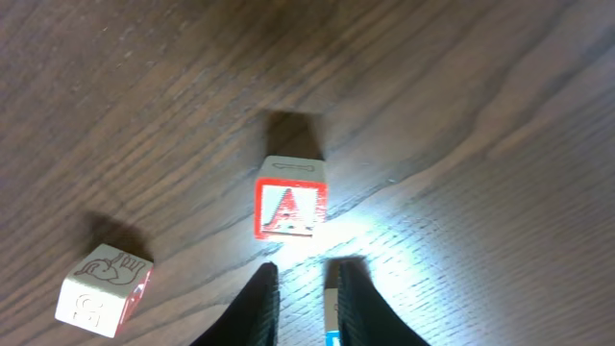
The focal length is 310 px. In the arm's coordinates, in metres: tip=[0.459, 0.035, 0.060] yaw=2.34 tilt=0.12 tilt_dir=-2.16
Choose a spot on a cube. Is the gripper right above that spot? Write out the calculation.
Cube: at (291, 184)
Spot straight below the gripper: (307, 224)
Gap right in the image ~ -0.007 m
Gap up in the image ~ 0.019 m
Image right, in the arm's axes = (cos(yaw), sin(yaw)) = (cos(2.34), sin(2.34)) = (-0.696, 0.718)
Image up, in the arm's axes = (-sin(yaw), cos(yaw)) = (-0.718, -0.696)
Move = gap right * image right + gap up * image up = -0.007 * (-0.696, 0.718) + 0.019 * (-0.718, -0.696) = (-0.009, -0.018) m
New position = tip + move = (0.459, 0.035) + (-0.009, -0.018) = (0.450, 0.017) m
Distance to move = sqrt((-0.009)**2 + (-0.018)**2) = 0.02012 m
Lined up (within 0.02 m)? 0.02012 >= 0.02, so no
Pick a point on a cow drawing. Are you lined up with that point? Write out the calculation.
Cow drawing: at (116, 270)
Spot straight below the gripper: (307, 224)
Gap right in the image ~ -0.100 m
Gap up in the image ~ -0.037 m
Image right, in the arm's axes = (cos(yaw), sin(yaw)) = (cos(2.34), sin(2.34)) = (-0.696, 0.718)
Image up, in the arm's axes = (-sin(yaw), cos(yaw)) = (-0.718, -0.696)
Move = gap right * image right + gap up * image up = -0.100 * (-0.696, 0.718) + (-0.037) * (-0.718, -0.696) = (0.096, -0.046) m
New position = tip + move = (0.459, 0.035) + (0.096, -0.046) = (0.555, -0.011) m
Distance to move = sqrt(0.096**2 + (-0.046)**2) = 0.106 m
Lined up (within 0.02 m)? 0.106 >= 0.02, so no
